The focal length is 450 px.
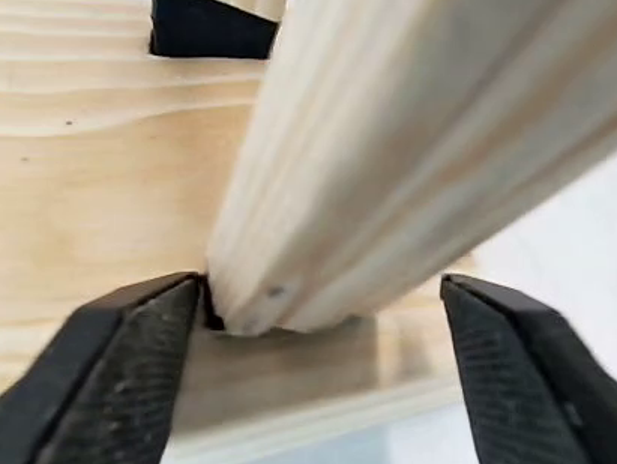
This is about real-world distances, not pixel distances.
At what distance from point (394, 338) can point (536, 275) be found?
0.065 m

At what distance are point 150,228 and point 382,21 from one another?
7.8 cm

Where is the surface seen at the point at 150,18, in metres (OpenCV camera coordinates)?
(-0.056, -0.076, 0.165)

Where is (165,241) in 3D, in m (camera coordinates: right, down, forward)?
(-0.034, 0.002, 0.108)

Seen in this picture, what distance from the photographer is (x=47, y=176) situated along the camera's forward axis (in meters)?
0.111

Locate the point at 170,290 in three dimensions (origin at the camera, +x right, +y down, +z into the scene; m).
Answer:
(-0.025, 0.011, 0.082)

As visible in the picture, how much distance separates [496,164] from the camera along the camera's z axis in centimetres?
6.2

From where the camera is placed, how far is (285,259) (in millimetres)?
78

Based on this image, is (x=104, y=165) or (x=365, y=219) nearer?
(x=365, y=219)

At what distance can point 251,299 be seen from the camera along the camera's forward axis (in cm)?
9.2

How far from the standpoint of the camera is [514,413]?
0.069 meters

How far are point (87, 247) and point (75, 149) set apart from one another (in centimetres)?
3.0

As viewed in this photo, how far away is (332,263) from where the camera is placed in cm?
8.0

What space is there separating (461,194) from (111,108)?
0.340 ft

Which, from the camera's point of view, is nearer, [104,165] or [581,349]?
[581,349]

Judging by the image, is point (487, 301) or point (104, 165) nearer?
point (487, 301)

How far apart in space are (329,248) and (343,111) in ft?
0.087

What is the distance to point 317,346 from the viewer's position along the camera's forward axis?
0.112 m

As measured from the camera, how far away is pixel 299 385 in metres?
0.107

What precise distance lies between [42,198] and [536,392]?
10.8 cm

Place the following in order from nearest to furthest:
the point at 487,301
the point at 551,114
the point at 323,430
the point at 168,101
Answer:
the point at 551,114 → the point at 487,301 → the point at 323,430 → the point at 168,101

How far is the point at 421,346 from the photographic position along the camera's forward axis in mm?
120

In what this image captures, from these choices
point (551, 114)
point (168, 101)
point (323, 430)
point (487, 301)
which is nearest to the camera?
point (551, 114)
